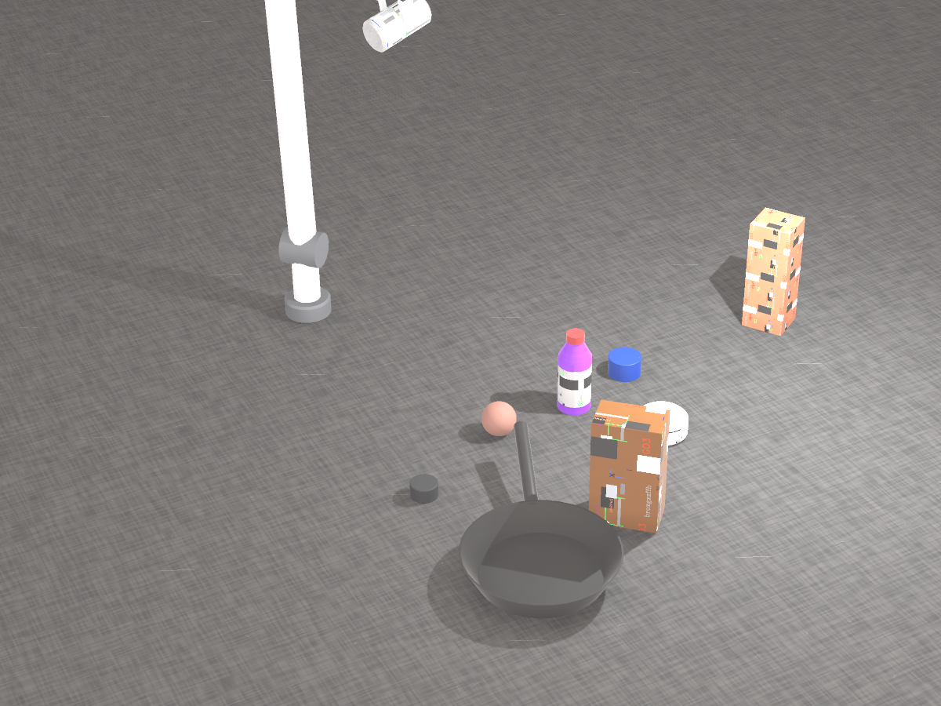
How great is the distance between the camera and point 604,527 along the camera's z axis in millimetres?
2734

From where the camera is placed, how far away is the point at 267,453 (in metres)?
2.963

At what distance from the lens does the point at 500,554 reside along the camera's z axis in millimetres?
2738

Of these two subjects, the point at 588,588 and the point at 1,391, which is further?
the point at 1,391

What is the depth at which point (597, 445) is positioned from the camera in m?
2.724

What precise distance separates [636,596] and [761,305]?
75.9cm

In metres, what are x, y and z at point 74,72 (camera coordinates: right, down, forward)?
(-0.900, -0.637, 4.194)

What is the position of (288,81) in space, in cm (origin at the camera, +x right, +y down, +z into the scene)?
(-29.9, -44.5, 302.9)

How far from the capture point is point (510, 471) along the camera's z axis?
2915 millimetres

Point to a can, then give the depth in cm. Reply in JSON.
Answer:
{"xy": [394, 25], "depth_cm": 345.6}

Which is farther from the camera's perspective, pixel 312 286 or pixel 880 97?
pixel 880 97

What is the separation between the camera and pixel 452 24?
4396 millimetres

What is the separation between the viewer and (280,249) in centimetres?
322.8

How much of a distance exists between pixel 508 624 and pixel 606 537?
0.215m

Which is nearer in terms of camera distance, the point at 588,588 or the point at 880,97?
the point at 588,588

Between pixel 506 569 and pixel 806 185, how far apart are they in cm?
133.8

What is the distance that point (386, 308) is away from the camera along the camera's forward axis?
3.328 m

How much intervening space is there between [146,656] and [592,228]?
4.520 ft
